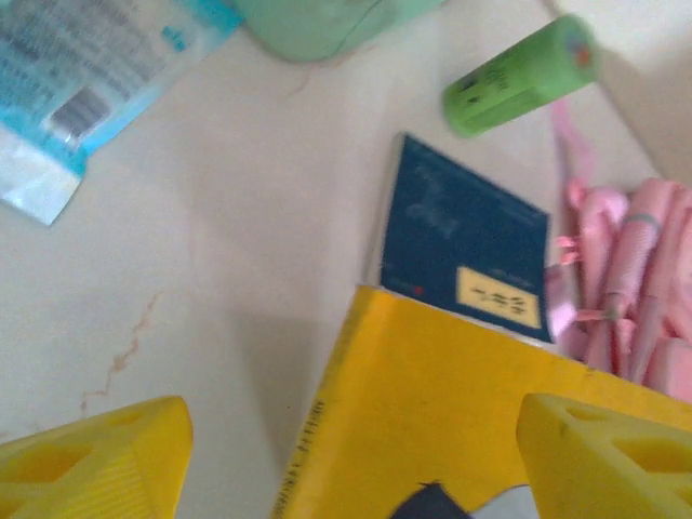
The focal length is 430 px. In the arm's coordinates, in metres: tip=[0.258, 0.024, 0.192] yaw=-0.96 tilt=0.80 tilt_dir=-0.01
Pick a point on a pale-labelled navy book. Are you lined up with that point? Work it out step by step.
Pale-labelled navy book: at (465, 244)
Spot straight below the gripper: (196, 359)
Error right in the picture: about 0.204 m
Error up in the picture: about 0.083 m
Picture right, in the arm's axes = (cos(yaw), sin(yaw)) = (cos(-0.96), sin(-0.96)) = (0.574, -0.819)
Picture up, in the arm's axes = (-sin(yaw), cos(yaw)) = (0.819, 0.574)
Move = error right * picture right + error up * picture up = 0.204 * (0.574, -0.819) + 0.083 * (0.819, 0.574) = (0.185, -0.119) m
New position = tip + move = (0.258, 0.024) + (0.185, -0.119) = (0.443, -0.095) m
Distance to move = sqrt(0.185^2 + (-0.119)^2) = 0.220 m
Lined up (within 0.02 m)? 0.220 >= 0.02, so no
